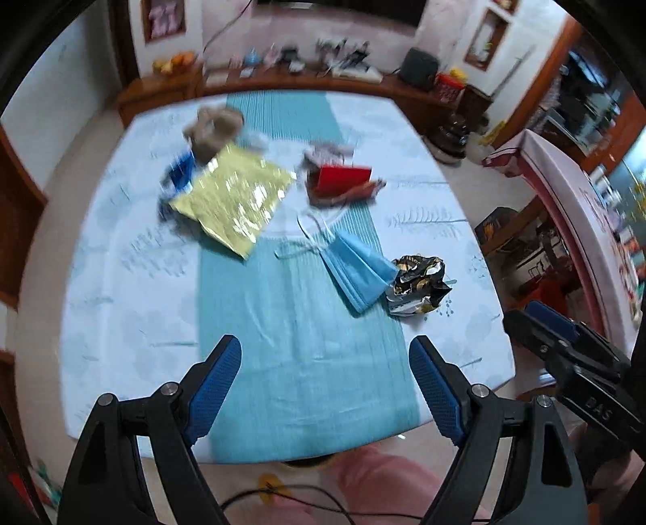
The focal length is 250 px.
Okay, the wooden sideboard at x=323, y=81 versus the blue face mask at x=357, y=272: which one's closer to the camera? The blue face mask
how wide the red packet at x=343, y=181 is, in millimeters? 38 millimeters
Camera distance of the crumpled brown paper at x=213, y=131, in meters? 0.299 meters
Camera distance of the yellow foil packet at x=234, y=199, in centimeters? 29.5 centimeters
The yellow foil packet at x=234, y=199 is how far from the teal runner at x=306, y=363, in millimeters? 216 millimeters
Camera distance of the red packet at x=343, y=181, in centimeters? 30.6 centimeters
